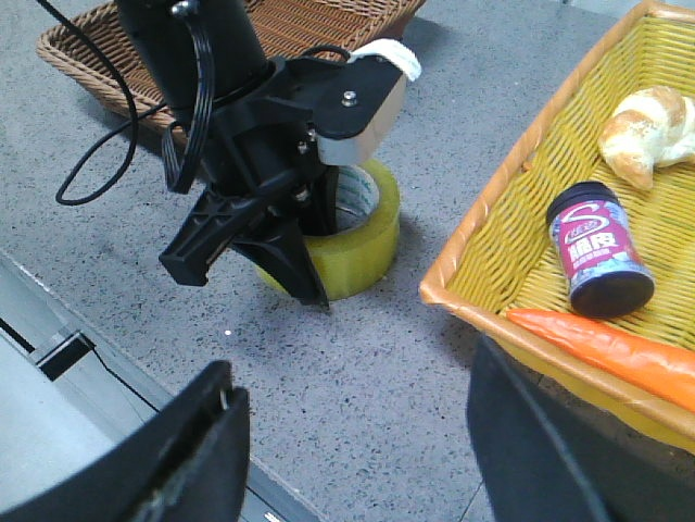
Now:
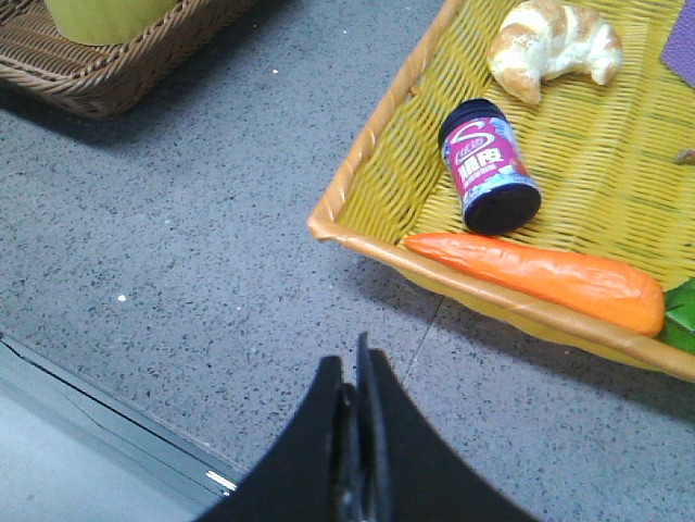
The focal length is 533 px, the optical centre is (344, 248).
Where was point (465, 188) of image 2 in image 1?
[575, 269]
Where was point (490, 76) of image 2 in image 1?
[599, 157]
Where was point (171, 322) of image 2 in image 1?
[270, 362]
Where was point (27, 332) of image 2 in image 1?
[140, 353]
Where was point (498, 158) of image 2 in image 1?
[613, 243]
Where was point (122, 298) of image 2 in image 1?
[228, 332]
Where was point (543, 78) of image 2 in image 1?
[656, 165]
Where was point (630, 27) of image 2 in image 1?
out of view
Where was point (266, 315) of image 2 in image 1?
[361, 369]
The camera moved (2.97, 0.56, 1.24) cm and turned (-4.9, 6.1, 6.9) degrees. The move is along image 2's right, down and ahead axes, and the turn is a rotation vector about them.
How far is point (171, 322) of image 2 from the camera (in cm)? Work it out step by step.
In image 1: (270, 362)
Lens distortion: small
With the camera's turn undone = (270, 362) rotated by (4.9, -6.1, -6.9) degrees = (224, 328)
Parallax in x = 224 - 171 = 53 px
Pixels from centre = 224 - 344 = -120 px
Depth = (focal length × move right - pixels from centre × move ahead) / parallax = (533 × 2.97 - (-120) × 1.24) / 53 = (1583.01 - (-148.8)) / 53 = 1731.81 / 53 = 32.7 cm
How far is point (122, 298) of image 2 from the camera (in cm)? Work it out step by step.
In image 1: (228, 332)
Lens distortion: small
With the camera's turn undone = (228, 332) rotated by (4.9, -6.1, -6.9) degrees = (177, 305)
Parallax in x = 177 - 122 = 55 px
Pixels from centre = 177 - 344 = -167 px
Depth = (focal length × move right - pixels from centre × move ahead) / parallax = (533 × 2.97 - (-167) × 1.24) / 55 = (1583.01 - (-207.08)) / 55 = 1790.09 / 55 = 32.5 cm
